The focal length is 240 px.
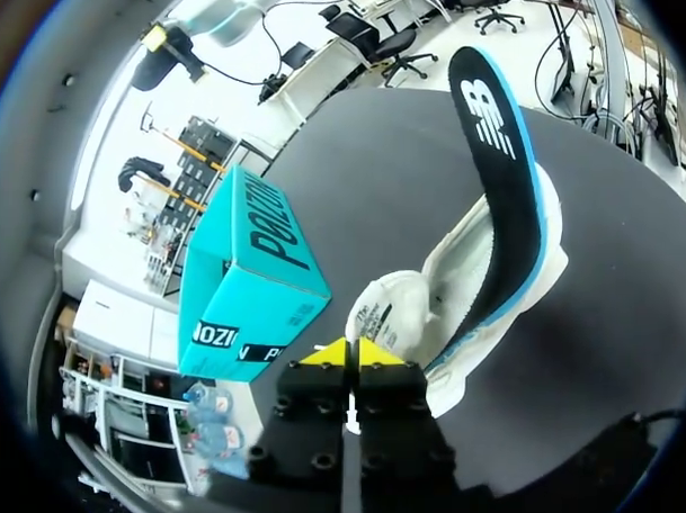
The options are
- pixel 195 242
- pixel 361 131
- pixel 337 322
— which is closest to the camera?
pixel 337 322

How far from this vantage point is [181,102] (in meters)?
1.803

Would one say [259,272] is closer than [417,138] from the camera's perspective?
Yes

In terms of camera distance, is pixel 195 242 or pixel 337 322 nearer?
pixel 337 322

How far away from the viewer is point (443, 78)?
1.460 metres

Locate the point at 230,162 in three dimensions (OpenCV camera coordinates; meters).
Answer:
(-1.397, -1.158, 2.536)

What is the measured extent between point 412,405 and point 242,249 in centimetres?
25.9

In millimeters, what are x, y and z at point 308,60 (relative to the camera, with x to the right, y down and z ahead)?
(-387, -2092, 1866)

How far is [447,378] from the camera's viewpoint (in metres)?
0.178

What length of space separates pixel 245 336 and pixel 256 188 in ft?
1.021

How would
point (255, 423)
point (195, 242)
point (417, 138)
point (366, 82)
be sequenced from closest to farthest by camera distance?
point (417, 138), point (195, 242), point (255, 423), point (366, 82)

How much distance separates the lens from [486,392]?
16.7cm

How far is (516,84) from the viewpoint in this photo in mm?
978

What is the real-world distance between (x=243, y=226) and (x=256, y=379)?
30.1 cm

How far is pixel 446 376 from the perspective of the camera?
0.579 feet

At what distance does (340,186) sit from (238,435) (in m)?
2.255

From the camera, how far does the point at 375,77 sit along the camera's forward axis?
221.1 cm

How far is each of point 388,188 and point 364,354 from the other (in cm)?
30.3

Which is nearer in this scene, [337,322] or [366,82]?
[337,322]

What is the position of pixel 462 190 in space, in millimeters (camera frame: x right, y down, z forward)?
(149, -83, 263)

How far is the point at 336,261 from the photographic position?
0.371 m

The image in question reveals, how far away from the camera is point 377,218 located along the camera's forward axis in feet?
1.130

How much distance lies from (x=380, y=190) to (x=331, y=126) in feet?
1.176
